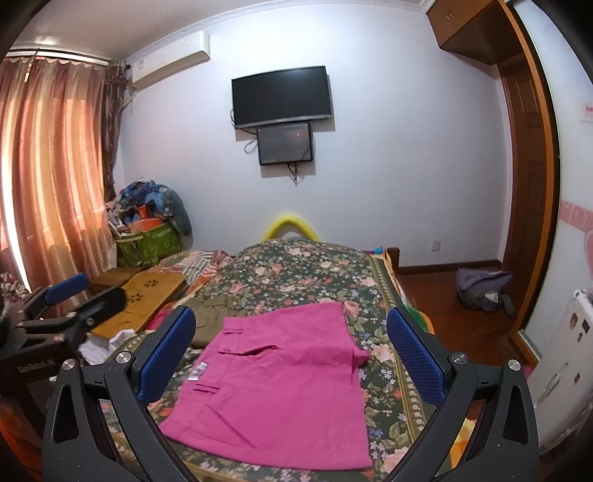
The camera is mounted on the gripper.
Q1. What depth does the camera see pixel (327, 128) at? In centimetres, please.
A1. 150.7 cm

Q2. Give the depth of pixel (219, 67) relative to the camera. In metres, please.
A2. 1.408 m

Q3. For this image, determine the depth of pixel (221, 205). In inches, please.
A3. 71.3 in

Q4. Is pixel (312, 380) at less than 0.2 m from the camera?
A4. Nope

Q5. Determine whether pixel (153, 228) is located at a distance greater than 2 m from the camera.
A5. Nope

